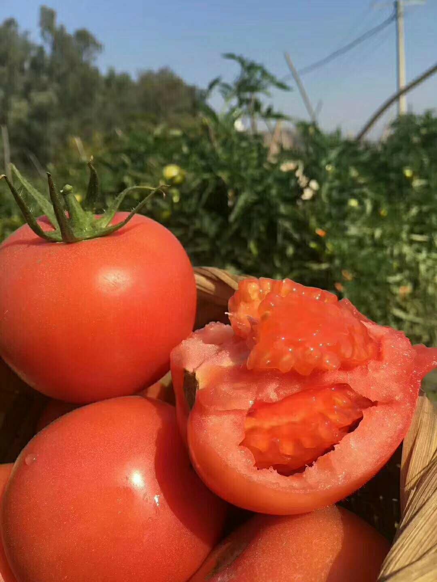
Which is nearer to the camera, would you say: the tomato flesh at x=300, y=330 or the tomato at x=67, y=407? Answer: the tomato flesh
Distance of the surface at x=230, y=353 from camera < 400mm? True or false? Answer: true
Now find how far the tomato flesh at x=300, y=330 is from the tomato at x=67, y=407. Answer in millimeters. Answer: 111mm
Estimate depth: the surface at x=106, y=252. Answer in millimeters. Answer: 245mm
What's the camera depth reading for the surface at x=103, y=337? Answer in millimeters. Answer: 246mm
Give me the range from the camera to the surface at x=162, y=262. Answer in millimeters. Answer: 255mm
